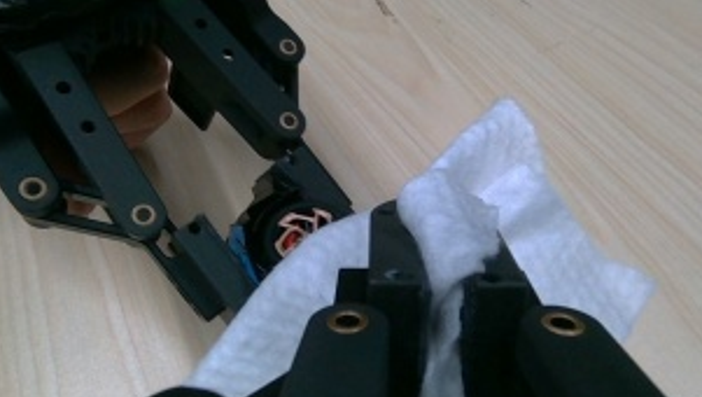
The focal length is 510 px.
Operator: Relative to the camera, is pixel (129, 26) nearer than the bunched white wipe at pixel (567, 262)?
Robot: no
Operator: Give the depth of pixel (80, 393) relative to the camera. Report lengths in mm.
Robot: 164 millimetres
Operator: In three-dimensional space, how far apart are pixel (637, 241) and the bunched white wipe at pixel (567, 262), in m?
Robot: 0.102 metres
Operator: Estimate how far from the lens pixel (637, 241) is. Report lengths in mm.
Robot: 197 millimetres
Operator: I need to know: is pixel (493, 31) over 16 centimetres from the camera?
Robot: yes
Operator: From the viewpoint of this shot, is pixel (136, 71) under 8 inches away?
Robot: yes
